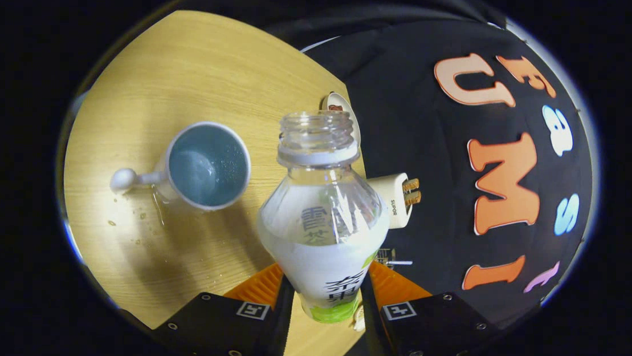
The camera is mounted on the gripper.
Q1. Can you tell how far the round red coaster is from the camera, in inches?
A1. round red coaster not found

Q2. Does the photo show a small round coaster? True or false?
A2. false

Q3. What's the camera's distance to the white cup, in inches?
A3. 8.4 inches

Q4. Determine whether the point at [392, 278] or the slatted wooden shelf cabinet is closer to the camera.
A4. not found

